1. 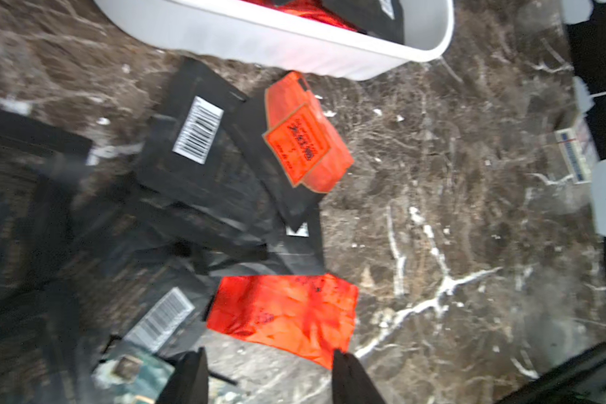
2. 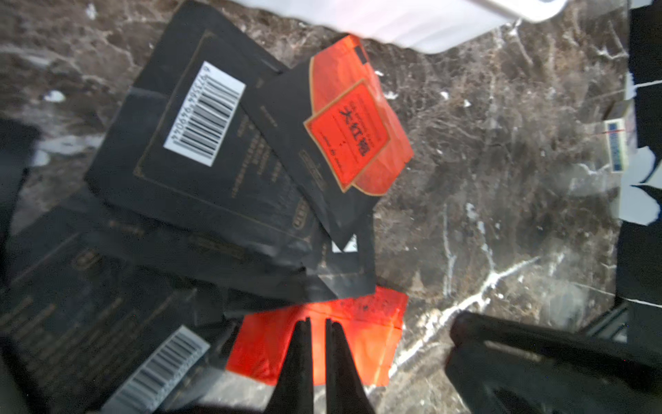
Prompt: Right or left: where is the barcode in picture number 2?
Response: Left.

